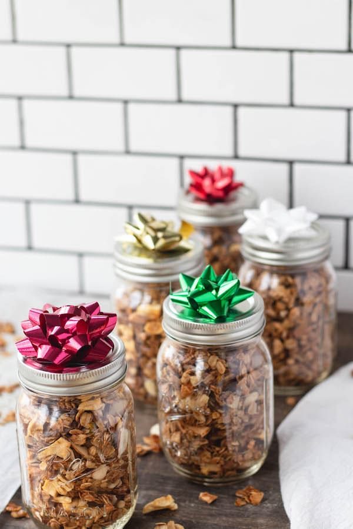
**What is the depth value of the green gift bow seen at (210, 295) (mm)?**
802 millimetres or so.

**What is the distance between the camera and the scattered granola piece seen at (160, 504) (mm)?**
That's 803 millimetres.

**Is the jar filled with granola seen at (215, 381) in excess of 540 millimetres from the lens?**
yes

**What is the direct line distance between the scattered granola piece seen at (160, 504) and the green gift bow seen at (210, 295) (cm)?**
About 15.2 centimetres.

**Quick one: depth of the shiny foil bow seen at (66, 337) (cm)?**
Roughly 75.3 centimetres from the viewpoint.

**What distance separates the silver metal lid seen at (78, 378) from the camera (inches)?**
Its depth is about 29.3 inches.

